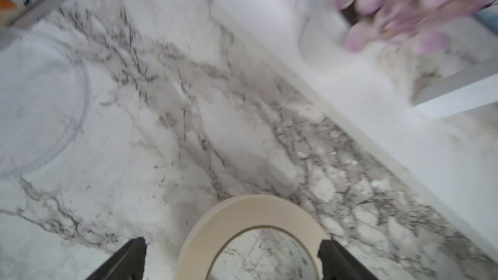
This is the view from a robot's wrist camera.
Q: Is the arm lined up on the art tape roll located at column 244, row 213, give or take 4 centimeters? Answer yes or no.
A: yes
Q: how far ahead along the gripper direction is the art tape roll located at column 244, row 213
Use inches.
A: Approximately 1.5 inches.
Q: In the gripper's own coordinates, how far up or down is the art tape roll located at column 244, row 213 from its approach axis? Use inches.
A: 0.8 inches down.
